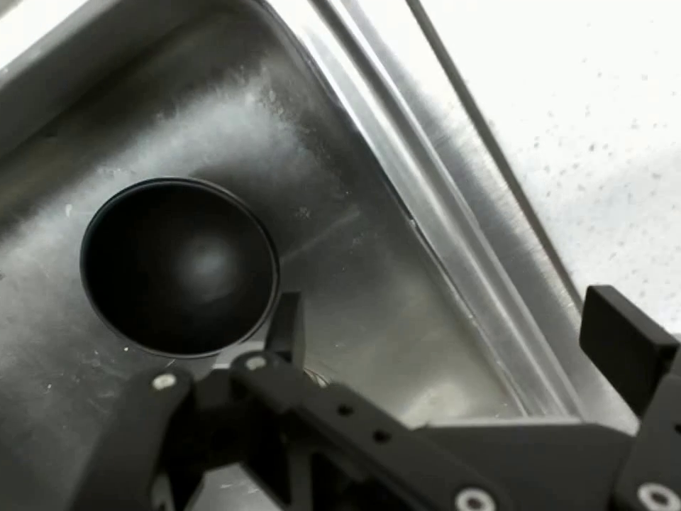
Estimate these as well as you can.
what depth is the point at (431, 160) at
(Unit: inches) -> It's 9.5 in away.
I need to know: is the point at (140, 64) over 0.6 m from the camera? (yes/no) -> No
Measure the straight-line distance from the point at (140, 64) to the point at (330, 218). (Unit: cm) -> Looks like 15.8 cm.
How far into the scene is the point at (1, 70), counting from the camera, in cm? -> Somewhere near 22.7 cm.
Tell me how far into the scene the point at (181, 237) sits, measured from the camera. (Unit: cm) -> I'd say 36.9 cm.
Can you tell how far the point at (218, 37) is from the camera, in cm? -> Depth: 32.3 cm.
